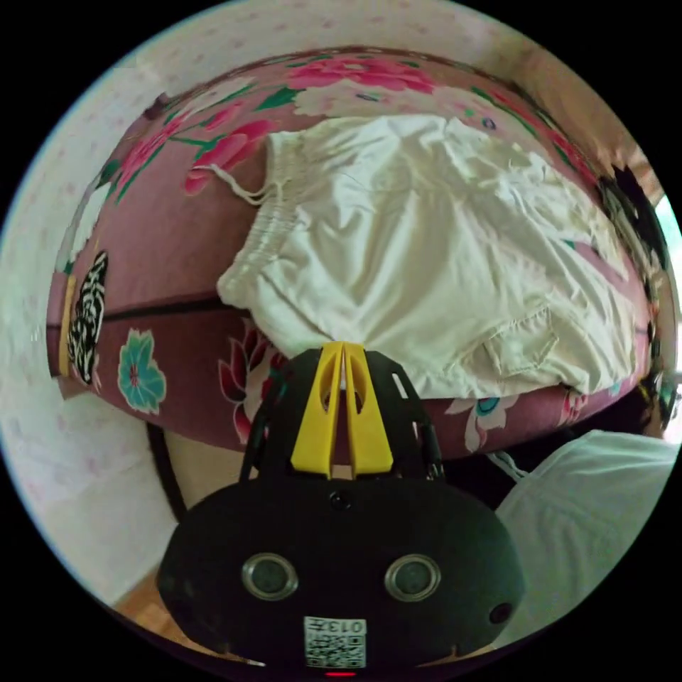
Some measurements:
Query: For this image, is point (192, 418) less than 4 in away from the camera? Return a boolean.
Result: false
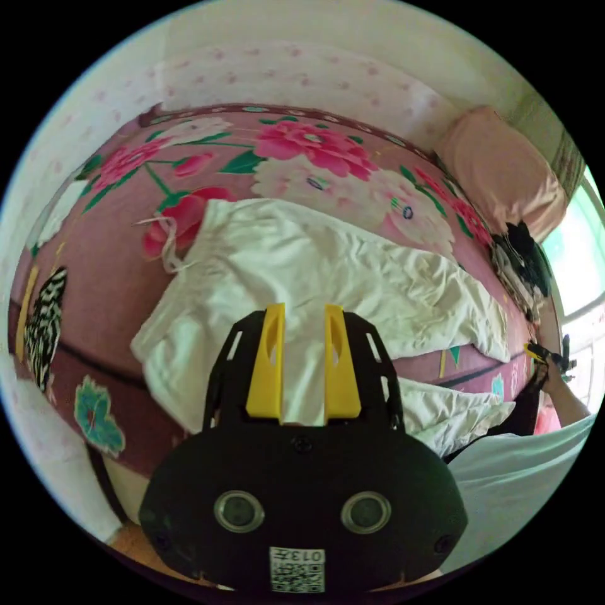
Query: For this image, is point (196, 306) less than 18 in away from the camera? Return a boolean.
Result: true
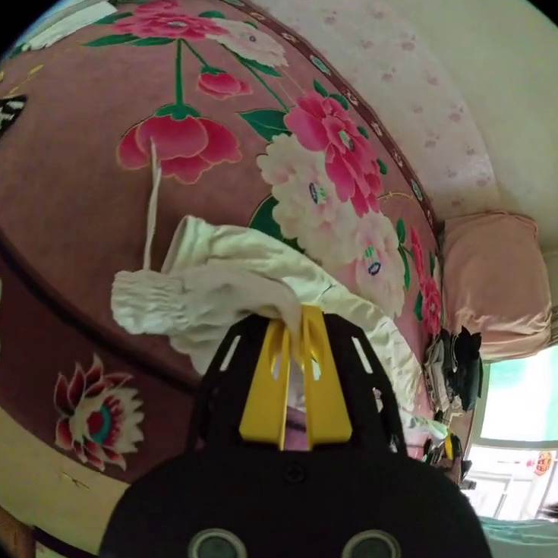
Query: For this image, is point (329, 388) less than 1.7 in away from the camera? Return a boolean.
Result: false
